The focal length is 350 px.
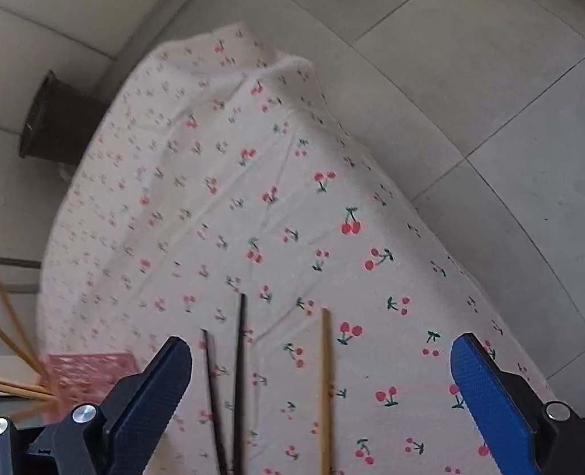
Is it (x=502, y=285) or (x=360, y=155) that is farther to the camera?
(x=502, y=285)

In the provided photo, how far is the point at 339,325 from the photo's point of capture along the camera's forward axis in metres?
0.20

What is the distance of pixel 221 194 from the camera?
0.28 m

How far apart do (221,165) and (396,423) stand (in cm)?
23.3

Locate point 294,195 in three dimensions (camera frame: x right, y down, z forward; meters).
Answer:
(0.001, -0.028, 0.236)

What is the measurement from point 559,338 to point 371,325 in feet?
1.02

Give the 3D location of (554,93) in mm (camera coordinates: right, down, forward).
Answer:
(353, -203, 349)

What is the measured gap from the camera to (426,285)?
18.1 centimetres

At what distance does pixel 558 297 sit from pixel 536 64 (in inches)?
12.95

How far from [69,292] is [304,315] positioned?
1.286 ft

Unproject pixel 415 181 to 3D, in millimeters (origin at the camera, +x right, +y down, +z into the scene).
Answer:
(167, -78, 454)

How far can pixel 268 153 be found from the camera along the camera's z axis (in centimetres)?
25.5

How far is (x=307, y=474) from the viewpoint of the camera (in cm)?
19.9

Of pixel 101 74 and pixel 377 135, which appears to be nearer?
pixel 377 135

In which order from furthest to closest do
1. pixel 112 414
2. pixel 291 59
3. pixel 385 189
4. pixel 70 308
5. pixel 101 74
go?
pixel 101 74
pixel 70 308
pixel 291 59
pixel 385 189
pixel 112 414

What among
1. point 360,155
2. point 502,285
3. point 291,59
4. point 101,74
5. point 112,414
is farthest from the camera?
point 101,74

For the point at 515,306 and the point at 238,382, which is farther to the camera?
the point at 515,306

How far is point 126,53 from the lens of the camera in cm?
95.0

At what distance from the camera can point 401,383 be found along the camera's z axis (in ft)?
0.58

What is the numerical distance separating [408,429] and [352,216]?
13.2 cm

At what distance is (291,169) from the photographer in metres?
0.24

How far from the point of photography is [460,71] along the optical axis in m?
0.43

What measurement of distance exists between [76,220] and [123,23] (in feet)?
2.63
